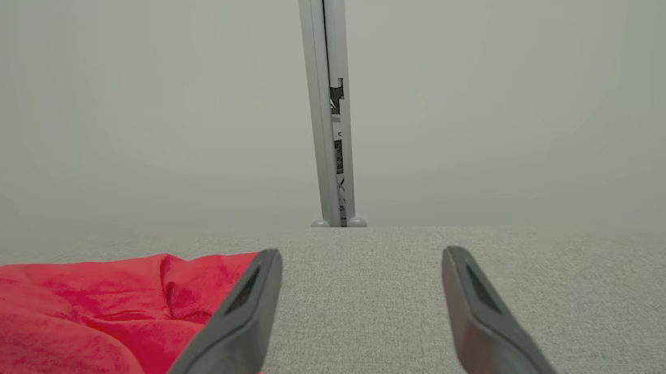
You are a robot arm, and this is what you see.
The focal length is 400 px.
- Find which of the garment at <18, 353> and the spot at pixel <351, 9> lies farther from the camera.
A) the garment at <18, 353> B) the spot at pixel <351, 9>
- B
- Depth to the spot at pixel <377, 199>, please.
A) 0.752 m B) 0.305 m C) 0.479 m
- A
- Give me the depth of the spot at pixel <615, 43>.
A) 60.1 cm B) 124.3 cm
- A
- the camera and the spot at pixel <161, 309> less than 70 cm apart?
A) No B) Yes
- B
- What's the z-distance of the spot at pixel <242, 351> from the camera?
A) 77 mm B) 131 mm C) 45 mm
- A
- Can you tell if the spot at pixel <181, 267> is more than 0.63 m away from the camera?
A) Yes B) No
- B
